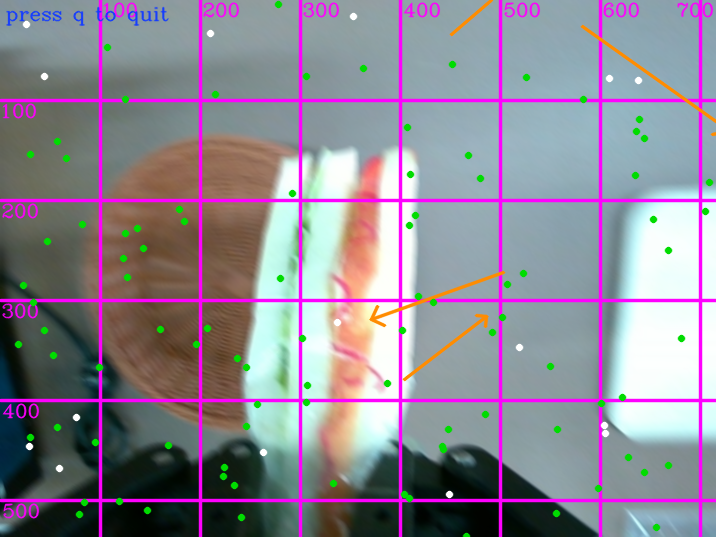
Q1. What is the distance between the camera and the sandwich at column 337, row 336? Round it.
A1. Its depth is about 13 centimetres.

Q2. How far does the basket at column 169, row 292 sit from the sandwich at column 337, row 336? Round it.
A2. Looks like 39 centimetres.

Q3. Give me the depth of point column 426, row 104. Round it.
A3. The depth is 42 centimetres.

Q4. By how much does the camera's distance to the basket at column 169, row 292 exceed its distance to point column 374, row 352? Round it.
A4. Something like 34 centimetres.

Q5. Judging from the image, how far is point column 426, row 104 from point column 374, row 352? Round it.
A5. It comes to 35 centimetres.

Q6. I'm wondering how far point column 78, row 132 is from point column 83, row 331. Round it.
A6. Just about 22 centimetres.

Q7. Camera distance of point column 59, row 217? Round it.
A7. Estimated at 46 centimetres.

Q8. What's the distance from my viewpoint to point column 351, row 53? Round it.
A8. About 41 centimetres.

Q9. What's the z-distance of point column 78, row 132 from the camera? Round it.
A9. Depth: 44 centimetres.

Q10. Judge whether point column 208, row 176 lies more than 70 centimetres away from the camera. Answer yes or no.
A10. no

